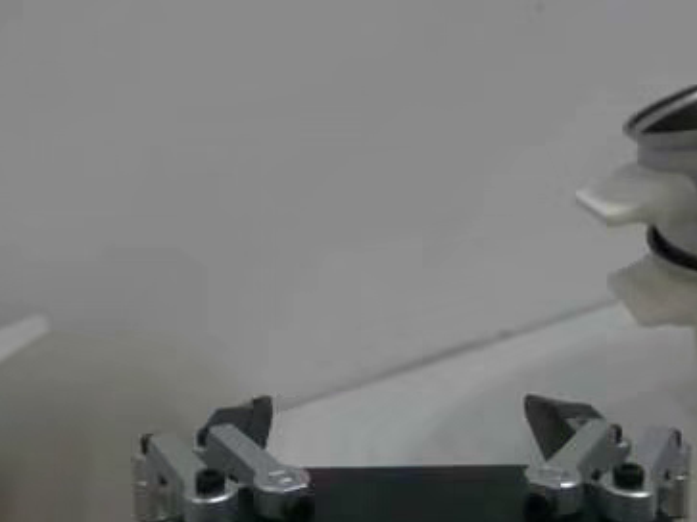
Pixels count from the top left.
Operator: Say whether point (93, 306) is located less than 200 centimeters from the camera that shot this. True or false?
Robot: True
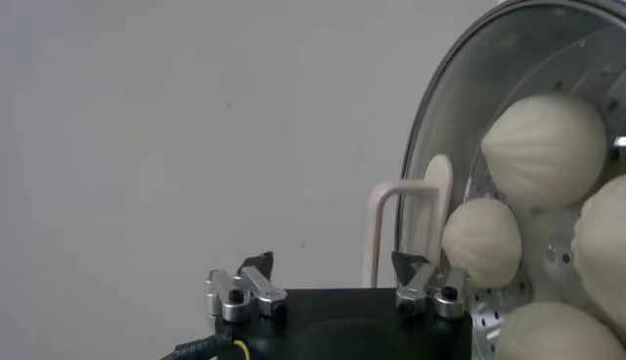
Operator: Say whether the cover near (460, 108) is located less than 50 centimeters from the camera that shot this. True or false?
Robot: True
